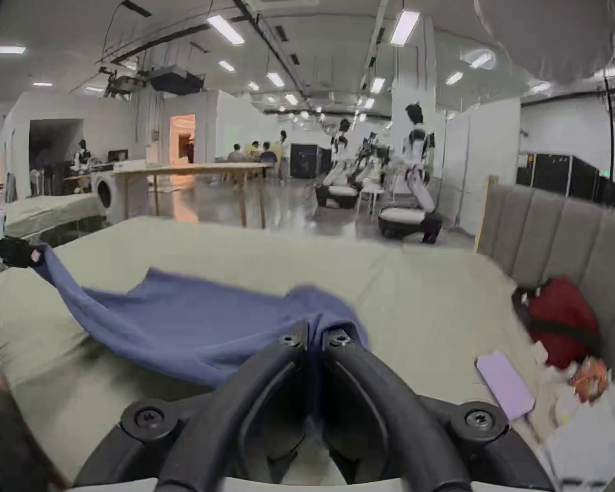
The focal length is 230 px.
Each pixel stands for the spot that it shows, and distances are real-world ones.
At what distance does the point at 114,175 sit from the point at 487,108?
453.4cm

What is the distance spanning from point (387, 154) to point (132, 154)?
26.636ft

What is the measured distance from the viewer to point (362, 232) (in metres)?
2.697

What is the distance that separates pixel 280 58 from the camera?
4723 mm

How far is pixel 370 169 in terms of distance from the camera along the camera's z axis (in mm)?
4677

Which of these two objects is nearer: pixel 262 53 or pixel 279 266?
pixel 279 266

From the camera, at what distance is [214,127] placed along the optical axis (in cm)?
616.6

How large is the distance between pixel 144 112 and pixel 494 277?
29.763 ft

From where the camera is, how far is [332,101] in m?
7.539

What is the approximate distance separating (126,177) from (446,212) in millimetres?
4454

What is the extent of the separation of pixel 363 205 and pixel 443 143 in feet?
6.166

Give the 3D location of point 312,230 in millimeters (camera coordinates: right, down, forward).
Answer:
(55, -181, 2737)

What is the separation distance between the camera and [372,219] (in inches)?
129.70

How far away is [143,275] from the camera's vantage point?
2.019ft

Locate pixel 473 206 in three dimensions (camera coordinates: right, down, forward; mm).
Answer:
(2154, -481, 2461)

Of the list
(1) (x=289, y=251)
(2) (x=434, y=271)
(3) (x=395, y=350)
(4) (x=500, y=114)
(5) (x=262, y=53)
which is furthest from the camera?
(5) (x=262, y=53)

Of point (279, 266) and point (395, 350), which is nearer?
point (395, 350)

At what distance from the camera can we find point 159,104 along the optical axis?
19.407 feet

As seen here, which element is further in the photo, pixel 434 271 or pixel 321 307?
pixel 434 271

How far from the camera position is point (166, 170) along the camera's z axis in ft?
6.171

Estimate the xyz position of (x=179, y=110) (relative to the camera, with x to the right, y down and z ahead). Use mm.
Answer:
(-4372, -4441, 6124)

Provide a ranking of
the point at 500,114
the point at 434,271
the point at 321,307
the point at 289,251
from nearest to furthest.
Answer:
the point at 321,307
the point at 434,271
the point at 289,251
the point at 500,114

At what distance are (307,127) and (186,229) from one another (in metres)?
7.899
